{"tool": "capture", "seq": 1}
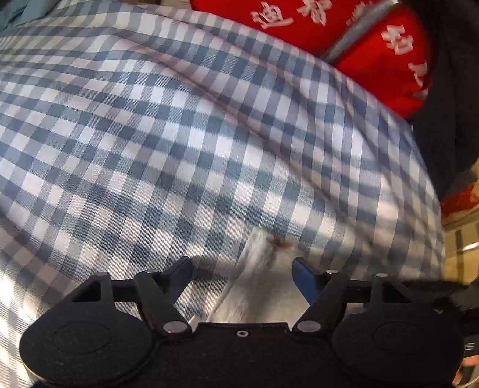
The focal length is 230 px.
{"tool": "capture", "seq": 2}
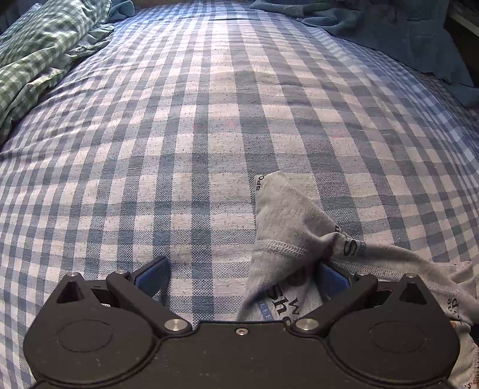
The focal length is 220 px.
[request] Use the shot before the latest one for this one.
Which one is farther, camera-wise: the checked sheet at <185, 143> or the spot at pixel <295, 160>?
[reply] The spot at pixel <295, 160> is more distant.
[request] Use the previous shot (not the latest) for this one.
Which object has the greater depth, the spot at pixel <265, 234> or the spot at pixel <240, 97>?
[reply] The farther one is the spot at pixel <240, 97>.
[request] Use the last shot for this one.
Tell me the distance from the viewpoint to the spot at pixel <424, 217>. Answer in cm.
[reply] It's about 19.0 cm away.
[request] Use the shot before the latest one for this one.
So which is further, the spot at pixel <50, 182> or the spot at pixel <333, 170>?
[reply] The spot at pixel <333, 170>.
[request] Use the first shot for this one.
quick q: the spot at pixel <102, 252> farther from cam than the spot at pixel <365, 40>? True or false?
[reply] False.
